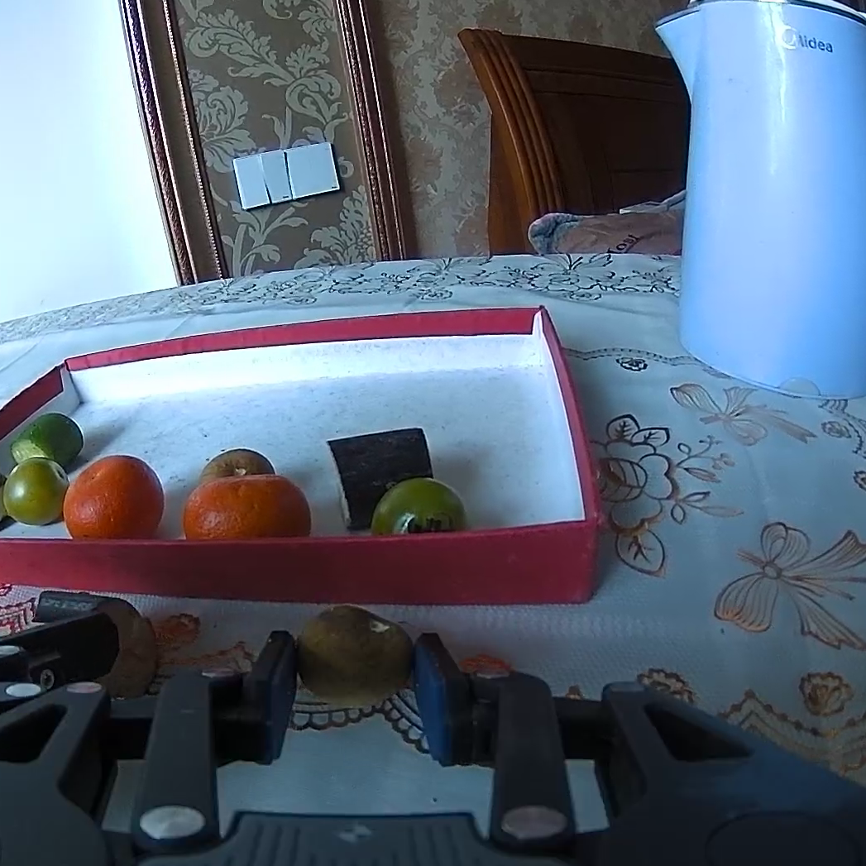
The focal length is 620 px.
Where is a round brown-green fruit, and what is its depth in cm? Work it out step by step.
Pixel: (355, 655)
Endpoints: (355, 606), (355, 706)
Size in the image = 706 - 606 = 100 px
True size ≈ 2.4 cm
Depth = focal length * true size / size in the image = 620 * 2.4 / 100 = 14.9 cm
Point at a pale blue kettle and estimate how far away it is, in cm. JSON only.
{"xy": [793, 194], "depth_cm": 23.5}
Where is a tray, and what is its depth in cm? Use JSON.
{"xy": [239, 564], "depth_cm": 19.7}
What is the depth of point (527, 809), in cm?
5.9
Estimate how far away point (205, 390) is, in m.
0.378
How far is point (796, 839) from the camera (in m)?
0.045
